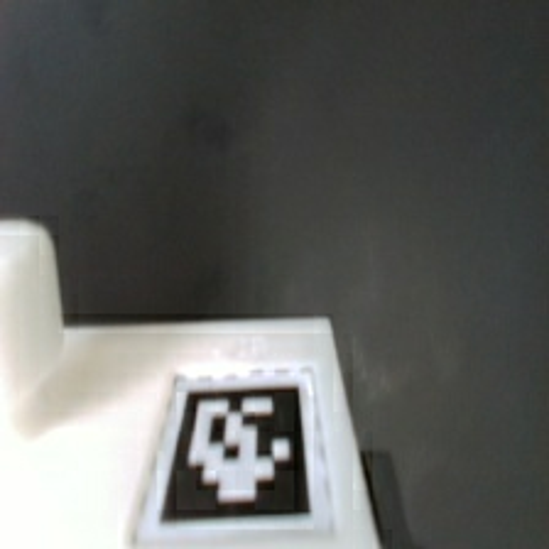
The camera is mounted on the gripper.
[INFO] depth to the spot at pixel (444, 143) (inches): 5.5
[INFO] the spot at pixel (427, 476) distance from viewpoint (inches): 6.7
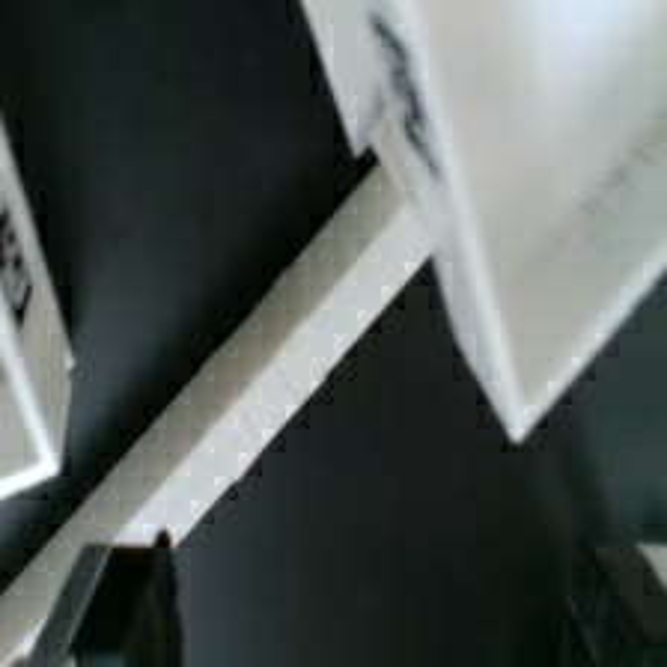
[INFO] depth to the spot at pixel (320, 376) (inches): 8.5
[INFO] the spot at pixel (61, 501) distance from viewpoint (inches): 8.9
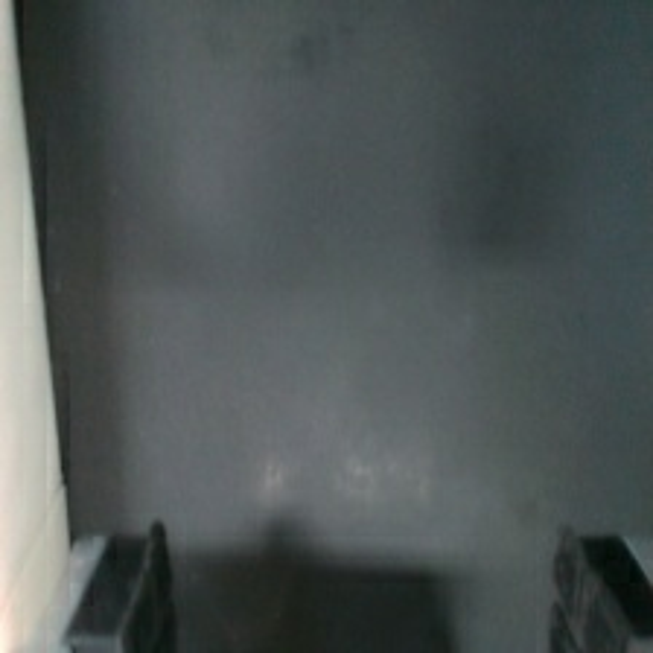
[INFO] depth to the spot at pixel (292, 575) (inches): 4.9
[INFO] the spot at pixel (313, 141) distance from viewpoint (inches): 3.8
